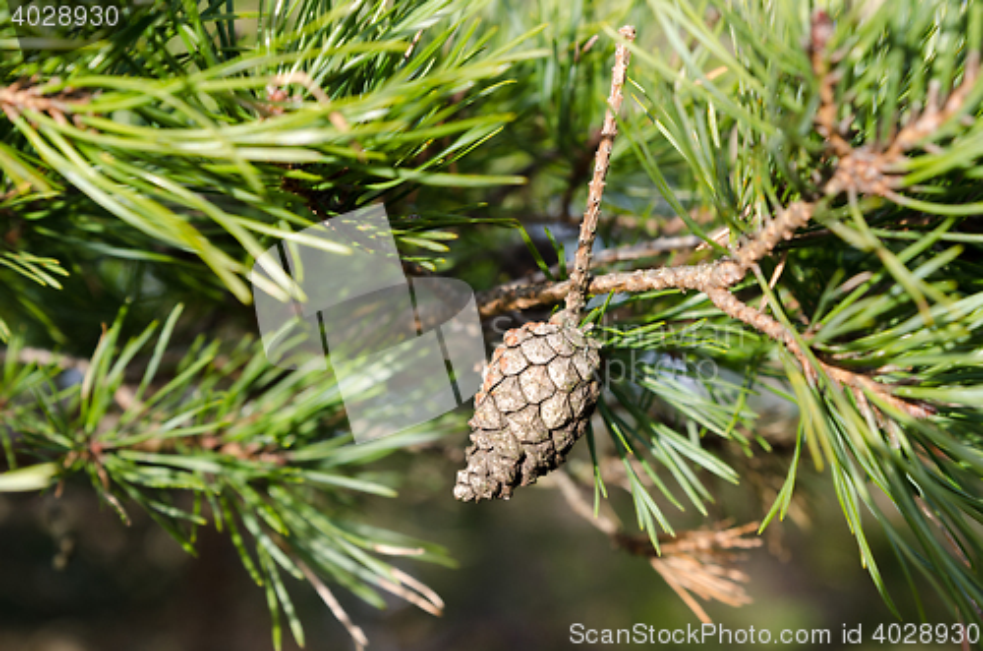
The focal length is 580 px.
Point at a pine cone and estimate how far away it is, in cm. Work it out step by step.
Location: (529, 408)
Edges: (476, 500), (575, 325)
Apparent span = sqrt((575 - 476)**2 + (500 - 325)**2) = 201 px
Actual span ~ 4.3 cm
Distance from the camera = focal length * actual span / apparent span = 580 * 4.3 / 201 = 12.4 cm
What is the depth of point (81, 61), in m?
0.106
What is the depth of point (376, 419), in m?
0.180
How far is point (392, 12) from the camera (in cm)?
12.3
